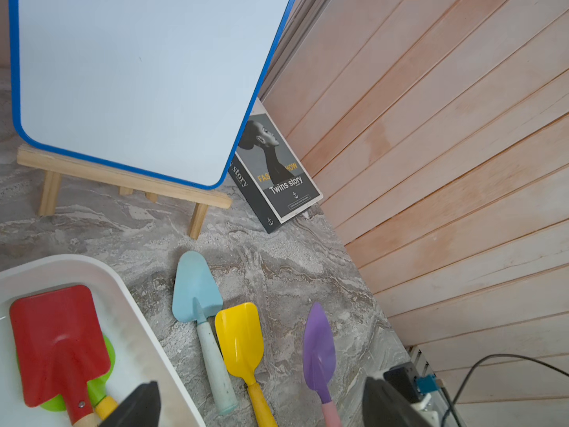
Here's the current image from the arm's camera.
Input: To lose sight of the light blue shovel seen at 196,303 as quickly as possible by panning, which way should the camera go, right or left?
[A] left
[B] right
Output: [B] right
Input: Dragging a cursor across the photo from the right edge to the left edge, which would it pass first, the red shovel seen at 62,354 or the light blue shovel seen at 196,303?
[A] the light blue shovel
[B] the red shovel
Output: [A] the light blue shovel
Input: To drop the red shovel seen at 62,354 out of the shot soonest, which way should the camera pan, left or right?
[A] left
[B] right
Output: [B] right
